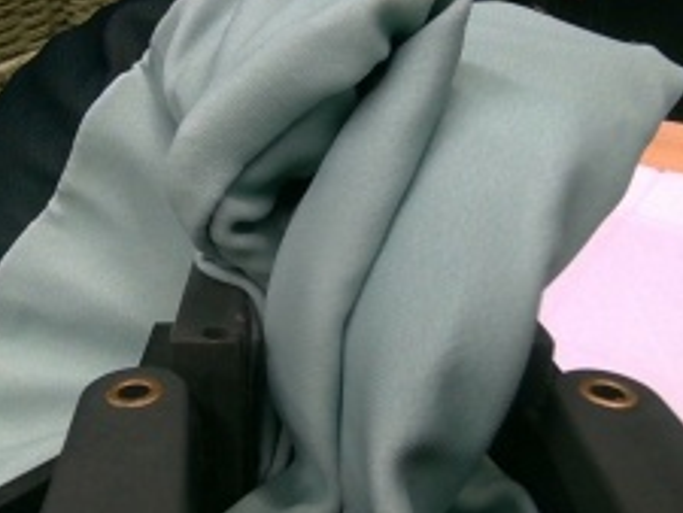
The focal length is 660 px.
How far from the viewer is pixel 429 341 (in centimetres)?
7.0

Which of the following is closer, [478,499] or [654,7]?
[478,499]

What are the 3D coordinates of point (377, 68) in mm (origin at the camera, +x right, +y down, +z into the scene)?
(4, -23, 83)

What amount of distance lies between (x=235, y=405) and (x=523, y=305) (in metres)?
0.035

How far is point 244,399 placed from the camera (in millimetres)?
81

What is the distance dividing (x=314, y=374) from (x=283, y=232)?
2.2 cm

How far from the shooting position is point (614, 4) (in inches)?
66.76

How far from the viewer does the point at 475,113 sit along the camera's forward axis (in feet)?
0.269

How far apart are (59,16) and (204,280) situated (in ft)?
1.707

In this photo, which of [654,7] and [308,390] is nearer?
[308,390]

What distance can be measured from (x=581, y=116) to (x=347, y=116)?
0.028 metres

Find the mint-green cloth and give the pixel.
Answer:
[368, 256]

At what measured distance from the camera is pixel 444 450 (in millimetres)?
71

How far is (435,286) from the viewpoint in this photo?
7.2 centimetres

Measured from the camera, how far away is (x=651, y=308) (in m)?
0.284

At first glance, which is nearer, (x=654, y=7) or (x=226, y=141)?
(x=226, y=141)

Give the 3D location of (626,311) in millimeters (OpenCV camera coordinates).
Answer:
(117, 23, 283)

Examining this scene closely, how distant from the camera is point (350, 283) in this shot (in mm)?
76
